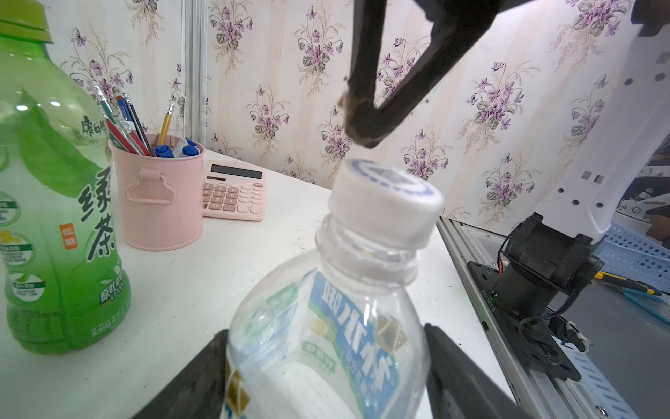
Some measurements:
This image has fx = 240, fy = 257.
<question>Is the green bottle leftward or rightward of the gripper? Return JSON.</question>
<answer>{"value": "left"}</answer>
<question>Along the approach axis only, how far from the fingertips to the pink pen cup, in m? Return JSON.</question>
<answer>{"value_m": 0.180}</answer>
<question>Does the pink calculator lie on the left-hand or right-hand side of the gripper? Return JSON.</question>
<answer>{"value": "left"}</answer>
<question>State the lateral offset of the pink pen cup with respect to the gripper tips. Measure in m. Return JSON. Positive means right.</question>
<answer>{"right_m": -0.189}</answer>
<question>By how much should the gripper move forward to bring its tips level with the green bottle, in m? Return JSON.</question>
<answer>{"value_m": 0.060}</answer>
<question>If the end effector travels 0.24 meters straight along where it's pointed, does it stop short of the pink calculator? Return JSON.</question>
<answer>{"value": true}</answer>
